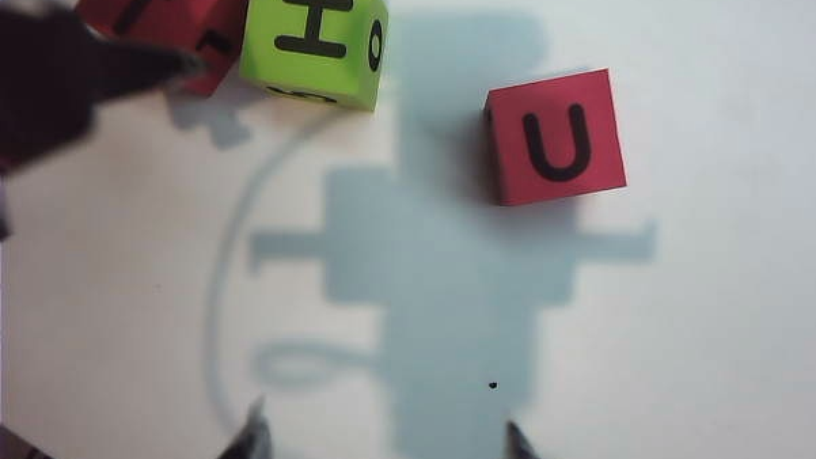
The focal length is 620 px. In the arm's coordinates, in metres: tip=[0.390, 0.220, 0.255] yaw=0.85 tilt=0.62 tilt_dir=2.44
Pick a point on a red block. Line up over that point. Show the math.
Red block: pixel (553, 132)
Spot straight below the gripper: (438, 296)
Error right in the picture ≈ 0.049 m
Error up in the picture ≈ 0.074 m
Picture right, in the arm's axes = (cos(yaw), sin(yaw)) = (cos(0.85), sin(0.85)) = (0.660, 0.751)
Picture up, in the arm's axes = (-sin(yaw), cos(yaw)) = (-0.751, 0.660)
Move = error right × picture right + error up × picture up = 0.049 × (0.660, 0.751) + 0.074 × (-0.751, 0.660) = (-0.023, 0.086) m
Goal = tip + move = (0.390, 0.220) + (-0.023, 0.086) = (0.367, 0.306) m
Distance to move = √((-0.023)² + 0.086²) = 0.089 m
Lined up to begin with (within 0.02 m)? 0.089 ≥ 0.02, so no
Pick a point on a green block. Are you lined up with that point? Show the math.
Green block: pixel (315, 33)
Spot straight below the gripper: (438, 296)
Error right in the picture ≈ -0.051 m
Error up in the picture ≈ 0.115 m
Picture right, in the arm's axes = (cos(yaw), sin(yaw)) = (cos(0.85), sin(0.85)) = (0.660, 0.751)
Picture up, in the arm's axes = (-sin(yaw), cos(yaw)) = (-0.751, 0.660)
Move = error right × picture right + error up × picture up = -0.051 × (0.660, 0.751) + 0.115 × (-0.751, 0.660) = (-0.120, 0.038) m
Goal = tip + move = (0.390, 0.220) + (-0.120, 0.038) = (0.270, 0.258) m
Distance to move = √((-0.120)² + 0.038²) = 0.126 m
Lined up (within 0.02 m)? 0.126 ≥ 0.02, so no
